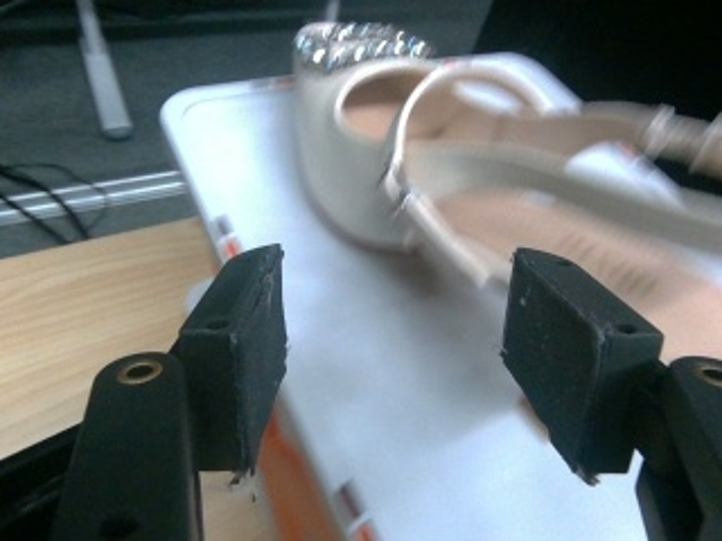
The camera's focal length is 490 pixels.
Along the camera's viewing axis, how much farther is the point at 393,291 than the point at 578,391? Roughly is fine.
11 cm farther.
Along the camera's viewing axis, how much farther is the point at 145,233 than the point at 605,503? Roughly is fine.
23 cm farther.
Along the camera's viewing axis, how much farther is the point at 30,206 than the point at 107,348? Roughly is fine.
78 cm farther.
Along the camera's viewing axis, how much farther is the white deck at pixel 235,125 than the point at 229,305? Roughly is fine.
15 cm farther.
Between the white deck at pixel 235,125 and the point at 107,348, how far is it? Roughly is fine.
It's about 19 cm.
